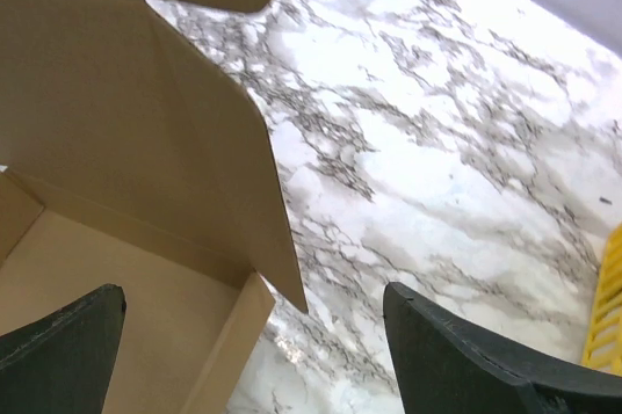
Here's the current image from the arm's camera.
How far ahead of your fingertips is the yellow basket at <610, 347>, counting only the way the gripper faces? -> I'd say 2.2 in.
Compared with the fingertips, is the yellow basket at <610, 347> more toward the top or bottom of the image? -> The yellow basket at <610, 347> is nearer the bottom of the image than the fingertips.
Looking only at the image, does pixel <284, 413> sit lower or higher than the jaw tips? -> In the image, pixel <284, 413> appears lower than the jaw tips.
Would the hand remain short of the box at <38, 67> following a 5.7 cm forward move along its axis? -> yes
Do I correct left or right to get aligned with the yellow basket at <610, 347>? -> Should be right.
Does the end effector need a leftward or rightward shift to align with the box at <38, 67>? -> My answer: left.
